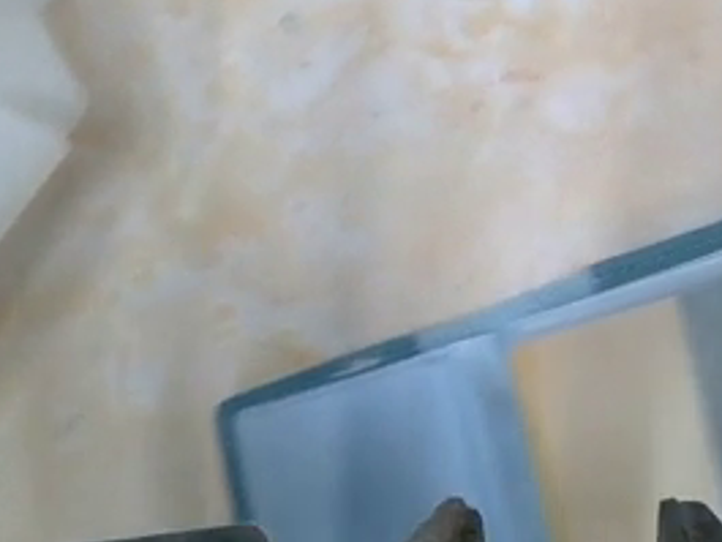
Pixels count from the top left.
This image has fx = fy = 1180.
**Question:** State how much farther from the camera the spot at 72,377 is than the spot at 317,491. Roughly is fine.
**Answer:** approx. 7 cm

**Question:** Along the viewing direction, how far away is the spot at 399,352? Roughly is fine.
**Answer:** approx. 24 cm

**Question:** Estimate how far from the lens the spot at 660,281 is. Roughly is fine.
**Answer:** approx. 20 cm

